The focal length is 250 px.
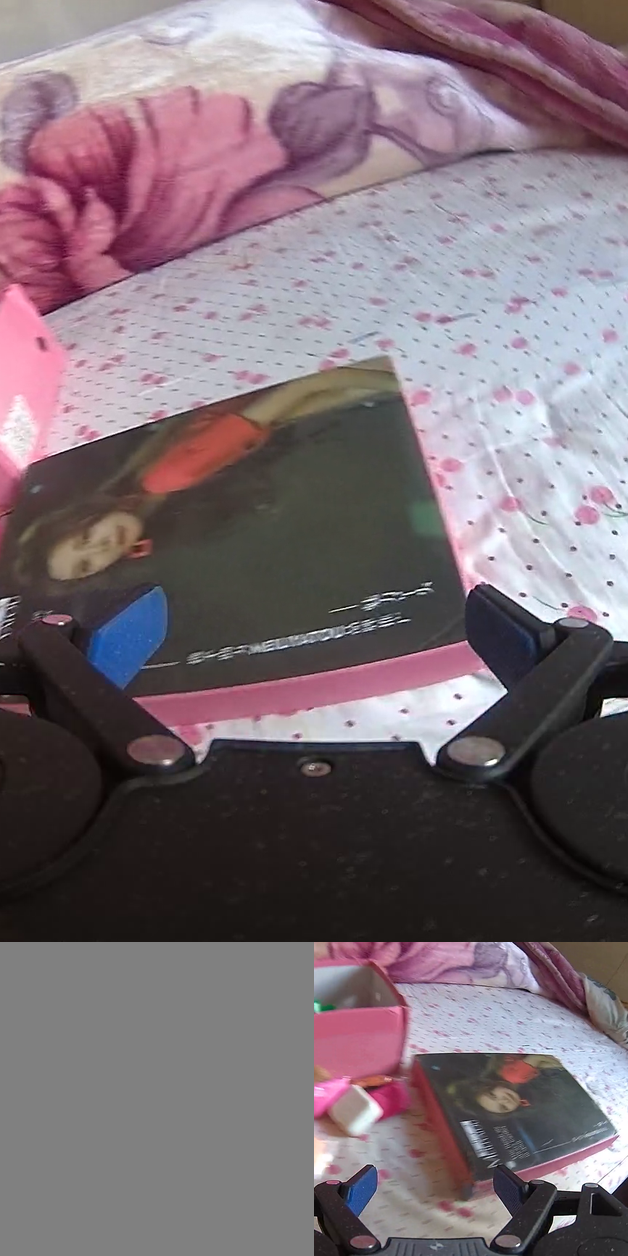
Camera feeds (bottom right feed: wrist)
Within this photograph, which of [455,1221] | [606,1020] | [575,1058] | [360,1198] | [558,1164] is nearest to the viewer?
[360,1198]

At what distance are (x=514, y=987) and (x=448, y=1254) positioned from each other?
862 mm

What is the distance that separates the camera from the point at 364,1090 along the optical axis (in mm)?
286

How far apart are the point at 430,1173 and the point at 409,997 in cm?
43.5

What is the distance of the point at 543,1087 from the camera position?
37.8cm

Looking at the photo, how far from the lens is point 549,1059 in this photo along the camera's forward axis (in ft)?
1.497

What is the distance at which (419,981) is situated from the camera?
1.996 feet

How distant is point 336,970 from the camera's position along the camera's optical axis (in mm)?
345

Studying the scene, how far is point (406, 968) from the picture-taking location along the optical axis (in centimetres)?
54.4

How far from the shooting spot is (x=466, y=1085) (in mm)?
320

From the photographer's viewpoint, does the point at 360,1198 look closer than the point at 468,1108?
Yes

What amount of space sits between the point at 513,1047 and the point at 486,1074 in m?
0.182

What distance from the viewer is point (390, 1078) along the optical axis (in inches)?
11.81

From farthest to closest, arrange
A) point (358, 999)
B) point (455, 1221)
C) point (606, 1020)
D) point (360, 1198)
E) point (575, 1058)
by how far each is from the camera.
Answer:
point (606, 1020) > point (575, 1058) > point (358, 999) > point (455, 1221) > point (360, 1198)

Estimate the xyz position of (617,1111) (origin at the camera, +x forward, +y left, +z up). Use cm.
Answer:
(46.9, -32.0, -2.3)

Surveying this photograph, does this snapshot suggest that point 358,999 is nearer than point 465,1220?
No

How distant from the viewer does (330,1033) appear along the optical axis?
0.235 metres

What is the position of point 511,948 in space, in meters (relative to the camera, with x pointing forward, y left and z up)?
(0.672, -0.142, 0.473)

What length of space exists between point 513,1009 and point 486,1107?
0.465 m

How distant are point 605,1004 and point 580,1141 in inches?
30.15

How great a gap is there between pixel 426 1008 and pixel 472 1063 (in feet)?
0.759

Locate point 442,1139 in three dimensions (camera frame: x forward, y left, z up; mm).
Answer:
(273, 32, -45)
